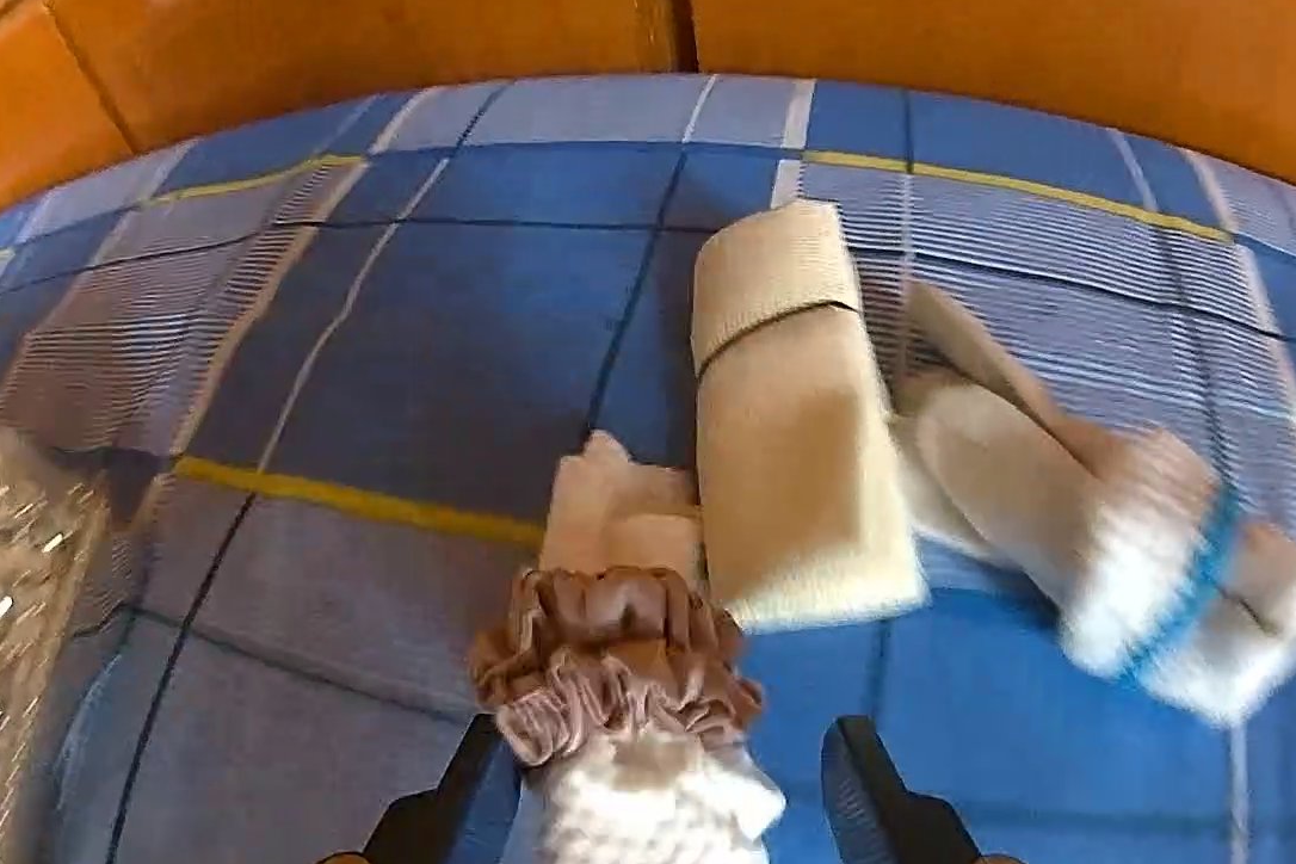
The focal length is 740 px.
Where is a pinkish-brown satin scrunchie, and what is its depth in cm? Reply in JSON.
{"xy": [615, 664], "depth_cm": 11.4}
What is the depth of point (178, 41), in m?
0.28
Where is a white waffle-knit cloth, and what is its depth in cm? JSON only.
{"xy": [656, 849], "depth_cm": 10.5}
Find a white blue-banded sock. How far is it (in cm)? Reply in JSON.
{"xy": [1152, 586], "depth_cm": 11.1}
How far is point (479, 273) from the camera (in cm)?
21.5
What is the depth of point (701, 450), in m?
0.16
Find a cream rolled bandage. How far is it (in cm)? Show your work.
Pixel: (800, 431)
Edge pixels: (696, 436), (888, 399)
Apparent span = sqrt((888 - 696)**2 + (436 - 399)**2) = 196 px
Physical span ~ 4.2 cm
Depth = focal length * physical span / apparent span = 740 * 4.2 / 196 = 15.9 cm
